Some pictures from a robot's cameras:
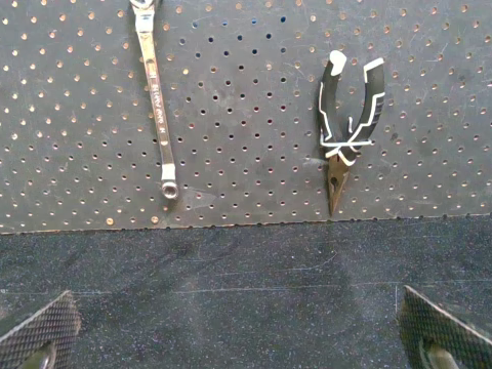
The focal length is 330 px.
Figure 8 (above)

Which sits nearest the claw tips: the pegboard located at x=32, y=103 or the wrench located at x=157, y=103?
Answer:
the wrench
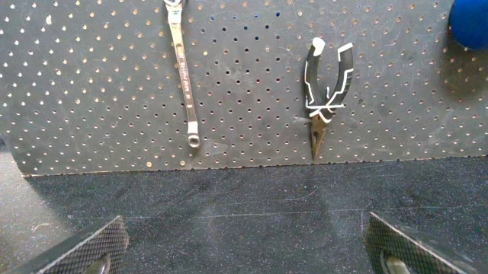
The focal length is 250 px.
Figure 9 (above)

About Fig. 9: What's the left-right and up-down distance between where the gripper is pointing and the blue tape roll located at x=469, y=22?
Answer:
Move 245 mm to the right and 67 mm up to align with the blue tape roll located at x=469, y=22.
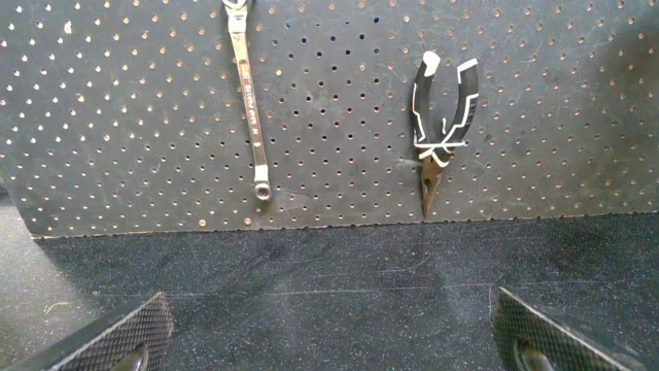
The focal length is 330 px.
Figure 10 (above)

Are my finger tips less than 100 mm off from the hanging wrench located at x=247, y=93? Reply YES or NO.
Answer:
NO
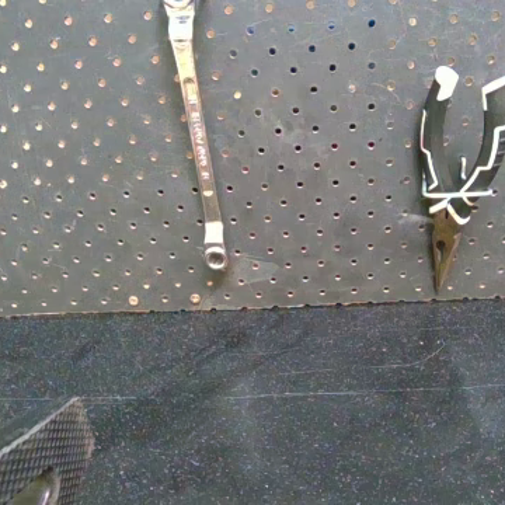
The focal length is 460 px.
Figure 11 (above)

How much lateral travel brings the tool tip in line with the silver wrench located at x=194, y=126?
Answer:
Roughly 83 mm to the left for the silver wrench located at x=194, y=126.
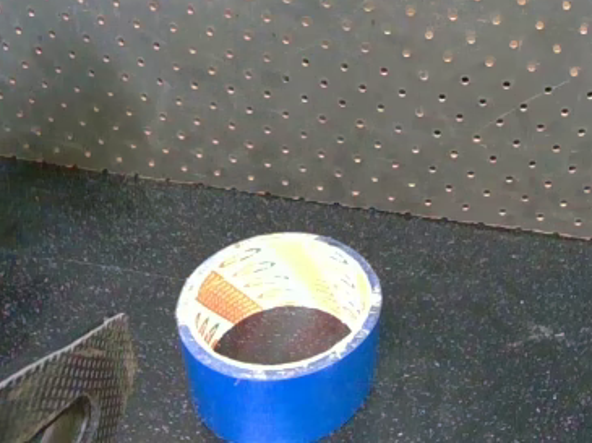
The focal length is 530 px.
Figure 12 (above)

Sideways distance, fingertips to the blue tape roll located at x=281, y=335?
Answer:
It's 53 mm to the left.
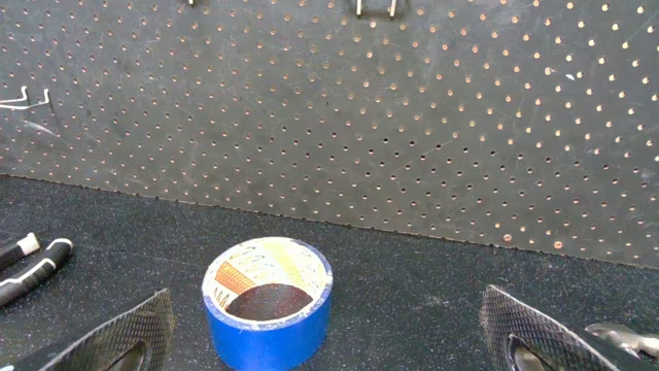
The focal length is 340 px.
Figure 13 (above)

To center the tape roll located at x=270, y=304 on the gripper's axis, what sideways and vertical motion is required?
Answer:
I'd say 50 mm to the left and 142 mm down.
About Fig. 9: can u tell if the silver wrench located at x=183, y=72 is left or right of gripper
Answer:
The silver wrench located at x=183, y=72? left.
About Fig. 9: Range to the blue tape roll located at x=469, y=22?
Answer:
278 mm, roughly.
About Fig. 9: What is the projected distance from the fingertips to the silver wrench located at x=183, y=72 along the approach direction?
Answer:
The silver wrench located at x=183, y=72 is 234 mm ahead.
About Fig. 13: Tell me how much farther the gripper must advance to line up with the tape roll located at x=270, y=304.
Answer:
125 mm ahead.
